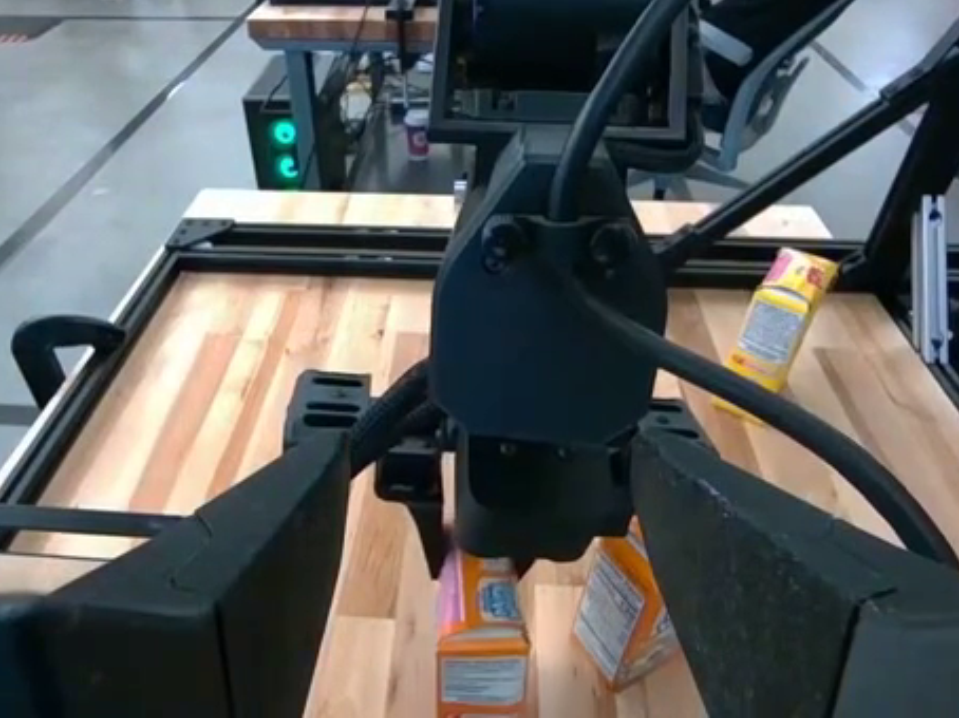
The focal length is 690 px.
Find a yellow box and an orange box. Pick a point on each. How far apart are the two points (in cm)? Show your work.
Yellow box: pixel (797, 284), depth: about 49.2 cm
Orange box: pixel (482, 630), depth: about 28.7 cm
Gap in the image plane: about 29.2 cm
Depth gap = 49.2 - 28.7 = 20.5 cm
Straight-line distance = sqrt(gap in the image plane^2 + depth gap^2) = sqrt(29.2^2 + 20.5^2) = 35.7 cm
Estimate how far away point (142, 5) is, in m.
5.17
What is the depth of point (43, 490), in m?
0.51
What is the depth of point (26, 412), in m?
1.80
